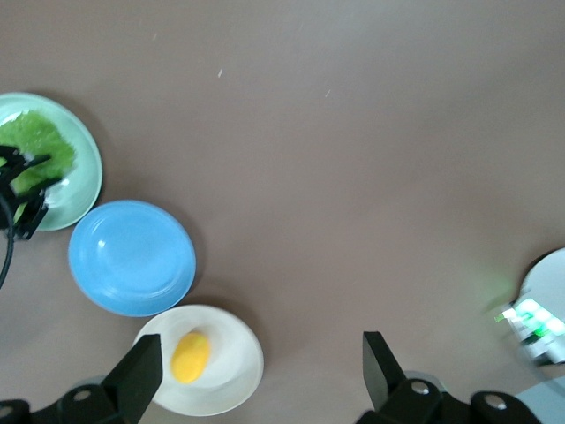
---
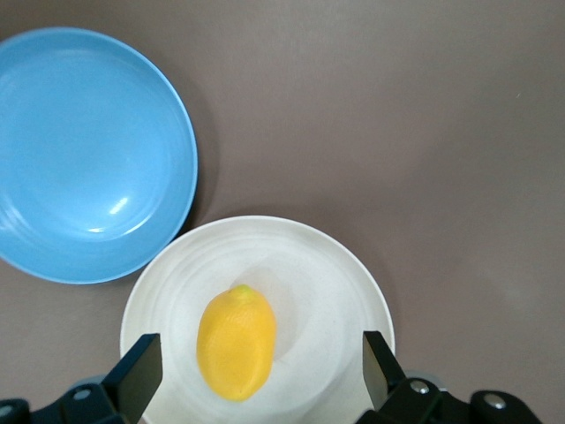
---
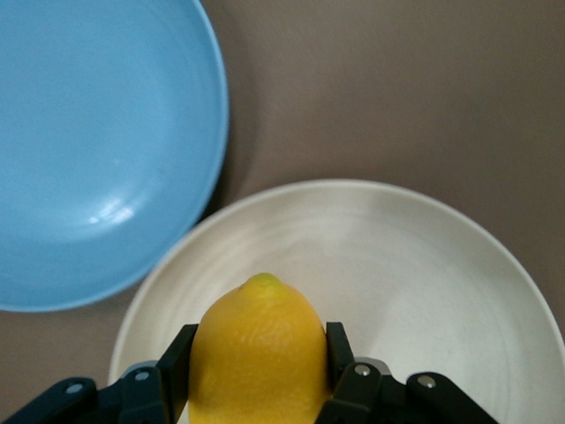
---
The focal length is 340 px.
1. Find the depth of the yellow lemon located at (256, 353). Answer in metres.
0.12 metres
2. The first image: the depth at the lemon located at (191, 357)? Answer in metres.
0.54 metres
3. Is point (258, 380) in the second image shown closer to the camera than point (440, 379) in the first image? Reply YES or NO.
YES
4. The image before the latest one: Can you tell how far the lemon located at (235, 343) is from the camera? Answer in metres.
0.24 metres
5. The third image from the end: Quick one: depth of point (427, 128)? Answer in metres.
0.52 metres
